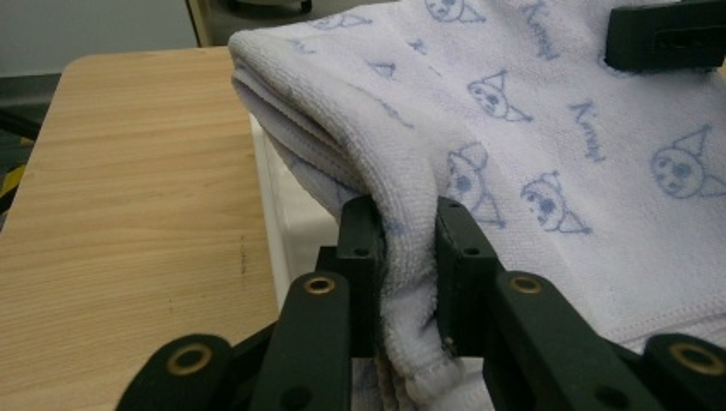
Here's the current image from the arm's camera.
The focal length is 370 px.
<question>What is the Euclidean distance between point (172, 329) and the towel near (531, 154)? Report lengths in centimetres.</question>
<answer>About 21.0cm apart.</answer>
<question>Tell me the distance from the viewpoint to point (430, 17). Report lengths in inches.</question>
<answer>Roughly 6.7in from the viewpoint.</answer>
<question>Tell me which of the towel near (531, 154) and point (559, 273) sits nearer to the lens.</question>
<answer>That would be point (559, 273).</answer>
